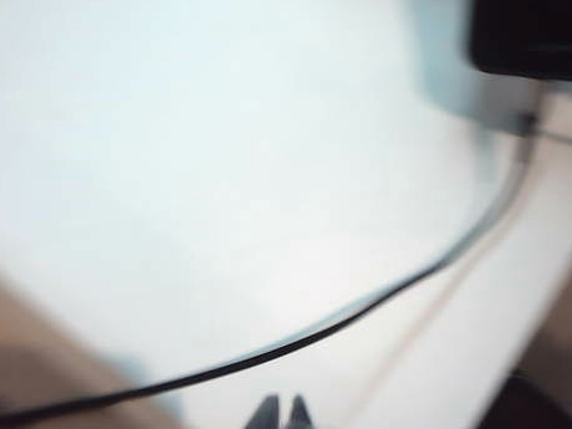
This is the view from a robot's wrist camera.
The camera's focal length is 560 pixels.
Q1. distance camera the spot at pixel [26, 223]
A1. 29.2 cm

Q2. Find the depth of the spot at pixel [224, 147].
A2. 31.1 cm

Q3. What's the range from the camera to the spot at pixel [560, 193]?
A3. 32.2 cm

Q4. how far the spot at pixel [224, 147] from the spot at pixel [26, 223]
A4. 10.3 cm

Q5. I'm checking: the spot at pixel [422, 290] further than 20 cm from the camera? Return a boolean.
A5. true

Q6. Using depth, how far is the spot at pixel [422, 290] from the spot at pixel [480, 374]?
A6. 5.3 cm

